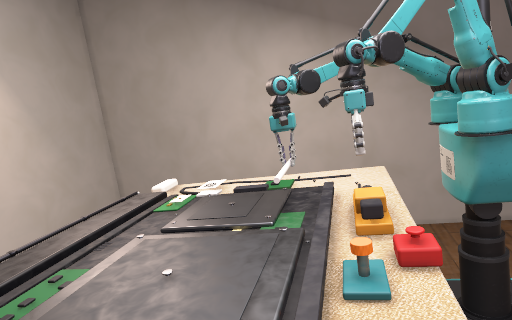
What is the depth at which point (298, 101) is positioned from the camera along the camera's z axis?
2.84 metres

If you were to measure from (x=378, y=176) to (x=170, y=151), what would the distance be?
2145mm

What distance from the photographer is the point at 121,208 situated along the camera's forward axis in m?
1.40

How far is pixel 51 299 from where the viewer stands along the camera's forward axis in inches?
28.77

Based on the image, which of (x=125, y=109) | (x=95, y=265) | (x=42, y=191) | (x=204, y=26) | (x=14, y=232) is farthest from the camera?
(x=125, y=109)

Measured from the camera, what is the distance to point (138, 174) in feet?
10.98

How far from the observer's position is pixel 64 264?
0.95m

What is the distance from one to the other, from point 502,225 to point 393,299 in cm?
246.7

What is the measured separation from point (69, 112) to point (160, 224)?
2205mm

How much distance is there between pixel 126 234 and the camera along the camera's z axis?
117.2cm

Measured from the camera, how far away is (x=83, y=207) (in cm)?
297.0

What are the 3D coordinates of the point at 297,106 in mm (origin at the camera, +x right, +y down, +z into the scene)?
(344, -443, 2850)

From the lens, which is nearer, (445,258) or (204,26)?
(445,258)

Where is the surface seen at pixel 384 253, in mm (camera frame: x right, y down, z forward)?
(313, 228, 838)

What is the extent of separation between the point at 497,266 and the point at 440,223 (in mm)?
1648

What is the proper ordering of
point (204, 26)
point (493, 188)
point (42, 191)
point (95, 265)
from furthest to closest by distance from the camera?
point (204, 26), point (42, 191), point (493, 188), point (95, 265)

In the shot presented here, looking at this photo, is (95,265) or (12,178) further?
(12,178)

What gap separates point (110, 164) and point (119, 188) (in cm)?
25.8

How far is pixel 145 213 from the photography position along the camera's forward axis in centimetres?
135.2

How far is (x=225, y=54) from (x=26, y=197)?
186.3 centimetres

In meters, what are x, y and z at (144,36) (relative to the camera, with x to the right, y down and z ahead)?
(-0.992, -1.098, 3.061)

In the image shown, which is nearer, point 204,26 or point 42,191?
point 42,191

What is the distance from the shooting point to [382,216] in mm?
961
